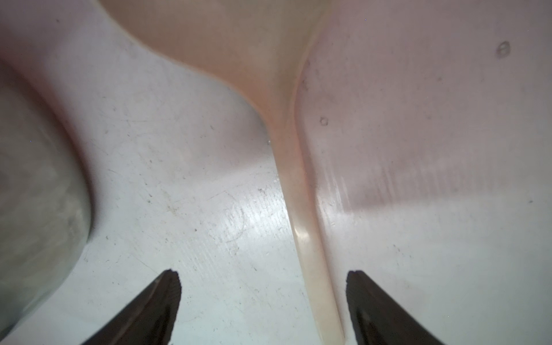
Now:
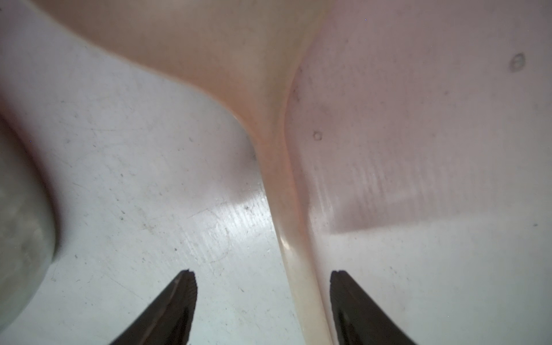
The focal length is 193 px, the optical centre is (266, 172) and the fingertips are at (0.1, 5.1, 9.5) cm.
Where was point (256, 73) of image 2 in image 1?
[270, 66]
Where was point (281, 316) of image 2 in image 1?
[291, 294]
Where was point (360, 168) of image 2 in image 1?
[363, 150]
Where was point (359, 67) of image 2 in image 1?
[360, 59]
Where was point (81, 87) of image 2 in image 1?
[120, 84]
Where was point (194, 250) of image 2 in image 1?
[212, 230]
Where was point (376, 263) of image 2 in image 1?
[380, 241]
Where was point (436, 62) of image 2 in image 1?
[429, 52]
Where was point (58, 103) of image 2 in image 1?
[100, 98]
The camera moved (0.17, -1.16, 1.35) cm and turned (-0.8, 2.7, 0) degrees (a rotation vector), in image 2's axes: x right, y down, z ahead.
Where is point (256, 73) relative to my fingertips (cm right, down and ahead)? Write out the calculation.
Same point in image 1: (270, 66)
Lens distortion: small, but non-square pixels can throw off triangulation
Depth ≈ 9.4 cm
Right of the camera ≈ -0.5 cm
Down from the camera ≈ -4.5 cm
From the fingertips = (right, down, depth) − fingertips = (-0.5, -4.5, 9.4) − (0.1, 5.1, 9.5) = (-0.6, -9.6, -0.1) cm
Would closing now pinch that exact spot? no
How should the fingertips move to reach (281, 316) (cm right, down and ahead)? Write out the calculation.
Same point in image 1: (291, 294)
Lens distortion: small
Without the rotation = (291, 294) rotated by (0.8, -2.7, 0) degrees = (282, 290)
Disparity in y = 290 − 316 = -26 px
Pixels from centre = 290 − 172 = 118 px
Depth = (focal length × move down − pixels from centre × move ahead) / disparity = (193 × (-1.16) − 118 × 1.35) / (-26) = (-223.88 − 159.3) / (-26) = -383.18 / (-26) = 14.7 cm
Right of the camera ≈ 1.2 cm
Down from the camera ≈ 10.2 cm
From the fingertips = (right, down, depth) − fingertips = (1.2, 10.2, 14.7) − (0.1, 5.1, 9.5) = (1.1, 5.1, 5.2) cm
Would closing now pinch that exact spot? no
